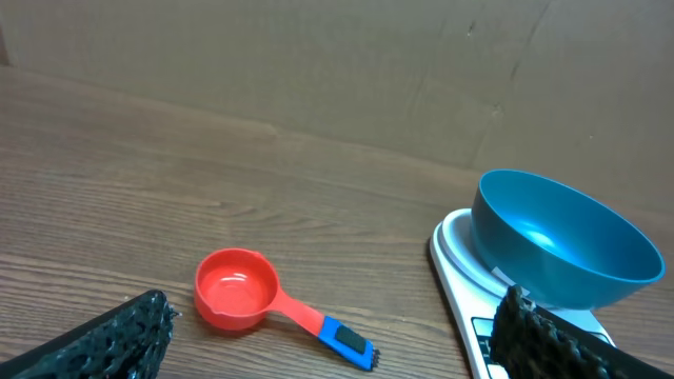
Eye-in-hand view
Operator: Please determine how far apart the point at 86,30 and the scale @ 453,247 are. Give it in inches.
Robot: My estimate is 24.2in.
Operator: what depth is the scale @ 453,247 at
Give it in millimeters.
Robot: Roughly 353mm from the viewpoint.
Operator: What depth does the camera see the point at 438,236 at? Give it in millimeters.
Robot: It's roughly 383mm from the lens.
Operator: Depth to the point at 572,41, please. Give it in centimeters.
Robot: 54.1cm or so.
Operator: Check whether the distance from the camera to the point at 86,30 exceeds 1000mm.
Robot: no
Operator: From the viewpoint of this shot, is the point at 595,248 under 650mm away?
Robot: yes
